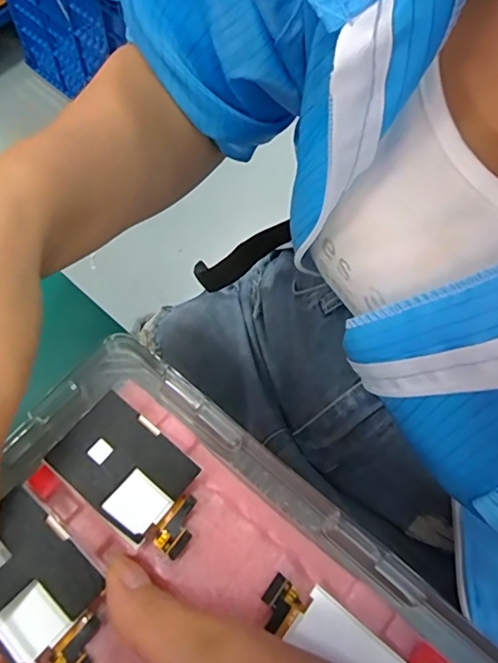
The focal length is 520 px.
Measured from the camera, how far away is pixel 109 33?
3.327 ft

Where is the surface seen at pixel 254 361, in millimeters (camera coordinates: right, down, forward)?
(4, 25, 429)

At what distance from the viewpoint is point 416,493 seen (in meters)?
0.36

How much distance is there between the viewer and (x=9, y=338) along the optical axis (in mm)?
157

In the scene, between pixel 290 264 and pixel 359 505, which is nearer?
pixel 359 505

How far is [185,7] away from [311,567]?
251mm

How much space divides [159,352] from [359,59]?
355 millimetres

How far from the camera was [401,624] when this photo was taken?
0.18 m

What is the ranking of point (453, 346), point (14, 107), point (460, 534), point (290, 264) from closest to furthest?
point (453, 346), point (460, 534), point (290, 264), point (14, 107)

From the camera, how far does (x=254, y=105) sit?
0.29 m

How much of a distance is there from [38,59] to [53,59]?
8.2 cm

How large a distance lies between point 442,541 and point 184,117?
0.32 metres

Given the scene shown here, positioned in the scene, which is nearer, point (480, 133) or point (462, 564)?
point (480, 133)

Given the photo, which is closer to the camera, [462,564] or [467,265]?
[467,265]

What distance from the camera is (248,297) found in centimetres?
46.8

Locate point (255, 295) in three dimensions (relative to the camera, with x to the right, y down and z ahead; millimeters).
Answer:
(5, -33, 468)

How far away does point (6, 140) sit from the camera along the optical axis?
1.31 metres

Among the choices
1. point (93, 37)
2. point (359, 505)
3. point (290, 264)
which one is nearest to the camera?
point (359, 505)

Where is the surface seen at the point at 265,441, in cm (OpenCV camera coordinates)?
(1.2, 8.5, 40.9)

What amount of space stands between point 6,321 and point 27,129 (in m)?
1.39

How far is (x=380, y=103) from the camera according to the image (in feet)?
0.54

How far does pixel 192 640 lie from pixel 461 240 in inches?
6.00

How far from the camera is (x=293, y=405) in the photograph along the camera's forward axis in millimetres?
417
